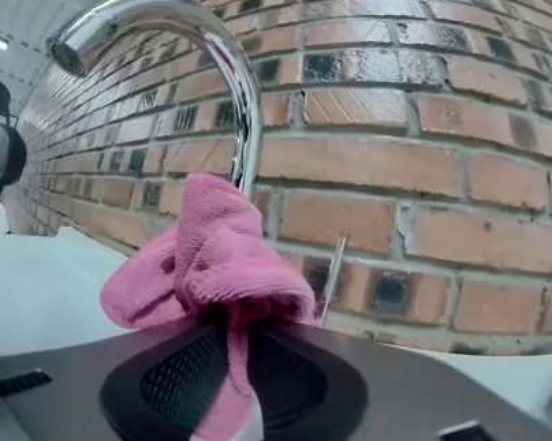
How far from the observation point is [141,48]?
0.34 meters

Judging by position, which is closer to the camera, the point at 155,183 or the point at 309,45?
the point at 309,45

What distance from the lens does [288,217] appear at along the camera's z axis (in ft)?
0.71

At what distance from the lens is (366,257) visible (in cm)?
19.4

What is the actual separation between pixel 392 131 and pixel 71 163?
28.30 inches

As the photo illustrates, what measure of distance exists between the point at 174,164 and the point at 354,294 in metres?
0.28

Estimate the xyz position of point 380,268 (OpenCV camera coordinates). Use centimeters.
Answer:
(10.0, 4.5, 18.9)

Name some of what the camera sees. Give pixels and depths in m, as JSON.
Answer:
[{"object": "cloth", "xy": [212, 255], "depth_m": 0.103}, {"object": "faucet", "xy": [234, 73], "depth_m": 0.122}]

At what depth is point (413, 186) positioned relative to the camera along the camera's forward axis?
18.5 centimetres

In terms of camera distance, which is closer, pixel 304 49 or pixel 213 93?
pixel 304 49

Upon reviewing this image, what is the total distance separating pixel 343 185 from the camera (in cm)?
20.5

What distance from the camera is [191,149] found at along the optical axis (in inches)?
10.35

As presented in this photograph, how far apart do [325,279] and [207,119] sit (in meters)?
0.25

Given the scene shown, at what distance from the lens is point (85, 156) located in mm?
368

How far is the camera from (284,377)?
0.08 metres

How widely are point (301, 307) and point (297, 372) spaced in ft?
0.13

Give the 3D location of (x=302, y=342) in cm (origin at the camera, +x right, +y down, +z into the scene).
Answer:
(1.2, 5.1, 8.0)

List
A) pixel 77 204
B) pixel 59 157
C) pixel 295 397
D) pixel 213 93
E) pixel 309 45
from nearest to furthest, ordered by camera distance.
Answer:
pixel 295 397 → pixel 309 45 → pixel 213 93 → pixel 77 204 → pixel 59 157
